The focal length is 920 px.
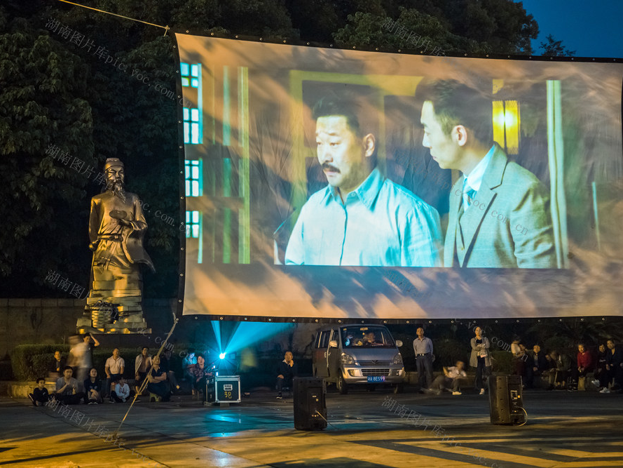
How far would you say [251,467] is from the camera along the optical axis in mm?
9548

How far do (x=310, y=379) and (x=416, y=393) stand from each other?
940 cm

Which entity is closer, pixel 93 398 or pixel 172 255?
pixel 93 398

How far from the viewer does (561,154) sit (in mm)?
15571

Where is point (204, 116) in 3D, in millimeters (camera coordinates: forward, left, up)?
(14264, 1660, 1835)

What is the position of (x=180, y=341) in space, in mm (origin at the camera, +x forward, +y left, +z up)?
(28550, 4089, -3345)

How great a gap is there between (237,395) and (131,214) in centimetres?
866

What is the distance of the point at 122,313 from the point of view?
25880mm

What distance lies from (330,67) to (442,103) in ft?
6.51

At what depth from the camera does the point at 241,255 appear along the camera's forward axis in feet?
46.7

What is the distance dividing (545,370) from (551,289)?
1105 cm

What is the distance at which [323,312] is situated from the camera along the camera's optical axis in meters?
14.5

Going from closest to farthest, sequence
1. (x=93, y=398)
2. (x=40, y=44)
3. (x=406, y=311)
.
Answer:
1. (x=406, y=311)
2. (x=93, y=398)
3. (x=40, y=44)

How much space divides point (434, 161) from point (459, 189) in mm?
624

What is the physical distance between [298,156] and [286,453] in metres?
5.53

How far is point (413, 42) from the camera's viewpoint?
108ft

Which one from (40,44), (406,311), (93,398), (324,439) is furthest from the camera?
(40,44)

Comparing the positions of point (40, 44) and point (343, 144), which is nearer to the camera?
point (343, 144)

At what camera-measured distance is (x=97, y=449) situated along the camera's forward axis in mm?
11307

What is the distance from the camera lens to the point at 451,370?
2218 centimetres

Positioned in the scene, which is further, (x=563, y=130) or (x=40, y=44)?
(x=40, y=44)

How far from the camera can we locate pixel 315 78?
1483cm

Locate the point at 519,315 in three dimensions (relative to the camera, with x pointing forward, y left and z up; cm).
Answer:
(1519, -344, -134)
